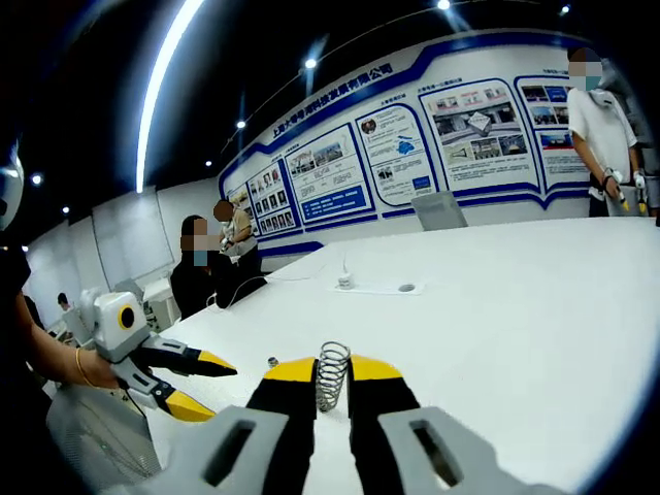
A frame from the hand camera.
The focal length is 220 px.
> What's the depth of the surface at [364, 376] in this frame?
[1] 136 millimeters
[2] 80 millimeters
[2] 80 millimeters
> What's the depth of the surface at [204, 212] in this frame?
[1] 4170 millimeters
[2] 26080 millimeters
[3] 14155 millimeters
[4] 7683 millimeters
[1] 4170 millimeters
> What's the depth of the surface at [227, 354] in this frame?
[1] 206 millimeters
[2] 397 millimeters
[2] 397 millimeters
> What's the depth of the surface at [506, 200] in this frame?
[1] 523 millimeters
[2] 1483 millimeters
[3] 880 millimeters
[2] 1483 millimeters
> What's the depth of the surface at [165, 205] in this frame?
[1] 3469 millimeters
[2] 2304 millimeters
[1] 3469 millimeters
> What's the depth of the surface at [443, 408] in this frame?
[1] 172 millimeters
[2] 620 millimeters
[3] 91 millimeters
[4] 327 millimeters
[1] 172 millimeters
